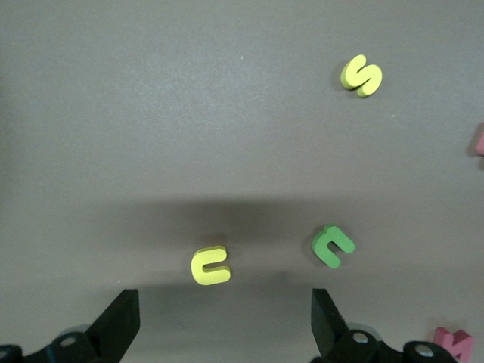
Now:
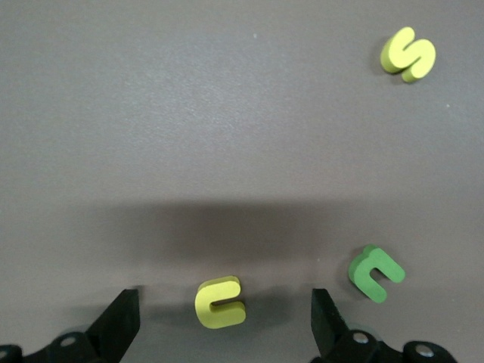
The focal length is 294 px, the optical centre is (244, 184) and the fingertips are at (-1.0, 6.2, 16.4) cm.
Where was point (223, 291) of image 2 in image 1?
[213, 257]
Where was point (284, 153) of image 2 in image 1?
[263, 150]
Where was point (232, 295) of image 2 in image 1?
[220, 259]
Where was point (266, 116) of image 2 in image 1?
[249, 121]
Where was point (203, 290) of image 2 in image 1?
[197, 256]
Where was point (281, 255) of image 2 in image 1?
[259, 232]
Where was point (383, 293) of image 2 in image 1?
[337, 260]
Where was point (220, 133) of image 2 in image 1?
[213, 133]
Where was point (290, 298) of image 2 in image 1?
[266, 263]
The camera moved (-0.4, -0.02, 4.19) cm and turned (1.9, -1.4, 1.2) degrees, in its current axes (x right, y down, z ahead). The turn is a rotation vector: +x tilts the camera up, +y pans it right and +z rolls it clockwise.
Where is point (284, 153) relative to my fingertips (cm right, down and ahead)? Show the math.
In image 1: (263, 150)
Lens distortion: small, but the shift is too small to rely on once the turn is undone
Depth by eye ≈ 14.9 cm
Right of the camera = (x − centre x) × depth / focal length = (284 − 244) × 14.9 / 294 = 2.0 cm
Down from the camera = (y − centre y) × depth / focal length = (153 − 184) × 14.9 / 294 = -1.6 cm
Offset = (right, down, depth) − fingertips = (2.0, -1.6, 14.9) − (-1.0, 6.2, 16.4) = (3.0, -7.8, -1.5) cm
Between the fingers? no
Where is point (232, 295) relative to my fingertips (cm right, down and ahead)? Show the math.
In image 1: (220, 259)
Lens distortion: small
Without the rotation = (220, 259) rotated by (-1.9, 1.4, -1.2) degrees = (229, 270)
Parallax in y = 270 − 295 = -25 px
Pixels from centre = 270 − 184 = 86 px
Depth = (focal length × move down − pixels from centre × move ahead) / parallax = (294 × (-0.02) − 86 × 4.19) / (-25) = (-5.88 − 360.34) / (-25) = -366.22 / (-25) = 14.6 cm
Right of the camera = (x − centre x) × depth / focal length = (232 − 244) × 14.6 / 294 = -0.6 cm
Down from the camera = (y − centre y) × depth / focal length = (295 − 184) × 14.6 / 294 = 5.5 cm
Offset = (right, down, depth) − fingertips = (-0.6, 5.5, 14.6) − (-1.0, 6.2, 16.4) = (0.4, -0.7, -1.8) cm
Between the fingers? yes
